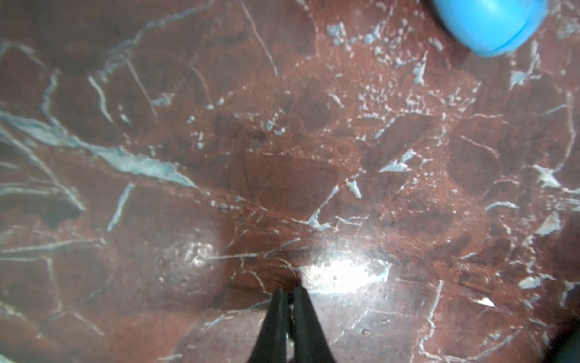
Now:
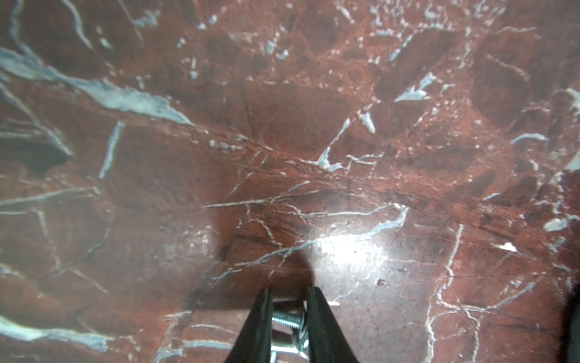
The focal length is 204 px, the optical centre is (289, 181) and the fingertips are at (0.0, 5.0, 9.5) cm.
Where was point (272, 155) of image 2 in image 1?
[267, 215]
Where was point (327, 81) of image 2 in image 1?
[319, 154]
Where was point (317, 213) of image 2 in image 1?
[306, 267]
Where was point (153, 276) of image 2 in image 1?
[148, 320]
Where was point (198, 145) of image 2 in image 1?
[200, 205]
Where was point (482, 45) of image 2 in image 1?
[457, 128]
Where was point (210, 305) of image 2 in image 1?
[201, 349]
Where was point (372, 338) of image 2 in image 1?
out of view
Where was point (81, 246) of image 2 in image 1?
[83, 291]
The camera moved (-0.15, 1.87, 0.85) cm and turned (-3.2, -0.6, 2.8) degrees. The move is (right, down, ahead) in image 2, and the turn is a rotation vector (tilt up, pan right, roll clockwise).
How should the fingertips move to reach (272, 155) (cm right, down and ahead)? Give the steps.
Match in image 1: (267, 215)
Lens distortion: small, but non-square pixels can throw off triangulation
Estimated depth ≈ 8.0 cm
Right of the camera = (x − centre x) × depth / focal length = (272 − 289) × 8.0 / 204 = -0.7 cm
Down from the camera = (y − centre y) × depth / focal length = (155 − 181) × 8.0 / 204 = -1.0 cm
From the fingertips = (right, down, depth) − fingertips = (-0.7, -1.0, 8.0) − (0.0, 5.0, 9.5) = (-0.7, -6.0, -1.5) cm
Between the fingers? no
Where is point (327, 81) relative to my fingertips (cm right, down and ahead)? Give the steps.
Match in image 1: (319, 154)
Lens distortion: small, but non-square pixels can throw off triangulation
Estimated depth ≈ 7.5 cm
Right of the camera ≈ 1.4 cm
Down from the camera ≈ -3.5 cm
From the fingertips = (right, down, depth) − fingertips = (1.4, -3.5, 7.5) − (0.0, 5.0, 9.5) = (1.4, -8.5, -2.0) cm
Between the fingers? no
